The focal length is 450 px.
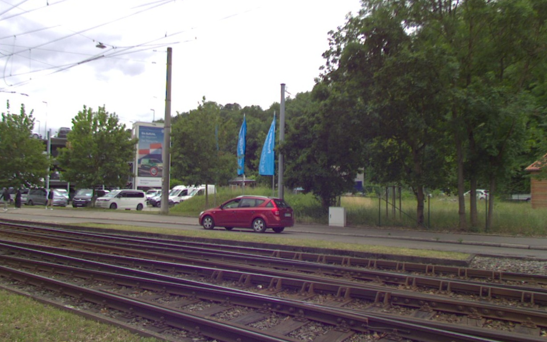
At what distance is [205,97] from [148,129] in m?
35.7

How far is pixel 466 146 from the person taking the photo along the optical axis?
20050mm

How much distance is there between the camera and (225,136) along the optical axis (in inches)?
1143

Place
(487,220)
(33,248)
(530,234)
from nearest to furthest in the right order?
(33,248)
(530,234)
(487,220)

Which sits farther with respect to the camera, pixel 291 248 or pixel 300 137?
pixel 300 137

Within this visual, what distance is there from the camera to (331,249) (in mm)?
11638

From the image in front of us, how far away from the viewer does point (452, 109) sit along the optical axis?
19.5m

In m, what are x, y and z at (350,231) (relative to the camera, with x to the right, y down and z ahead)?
(3.41, 2.64, 20.42)

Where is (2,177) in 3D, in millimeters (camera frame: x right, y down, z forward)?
(-25440, 578, 39813)

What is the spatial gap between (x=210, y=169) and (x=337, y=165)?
8868 millimetres

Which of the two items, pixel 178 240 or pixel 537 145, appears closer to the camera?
pixel 178 240

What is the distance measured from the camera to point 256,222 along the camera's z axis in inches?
715

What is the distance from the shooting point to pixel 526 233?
19.3 m

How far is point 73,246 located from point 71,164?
78.9ft

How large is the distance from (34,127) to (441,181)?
38.6 metres

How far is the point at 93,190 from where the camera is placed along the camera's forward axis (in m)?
35.6

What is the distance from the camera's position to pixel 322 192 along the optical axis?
25.3 metres

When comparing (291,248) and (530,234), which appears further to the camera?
(530,234)

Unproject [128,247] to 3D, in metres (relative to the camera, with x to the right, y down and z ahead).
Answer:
(-3.92, 2.02, 11.76)

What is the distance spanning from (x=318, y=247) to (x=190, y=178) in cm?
1703

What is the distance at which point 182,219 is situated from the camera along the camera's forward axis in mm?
26608

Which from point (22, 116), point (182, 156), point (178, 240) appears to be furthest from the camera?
point (22, 116)

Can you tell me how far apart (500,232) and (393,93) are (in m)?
7.33
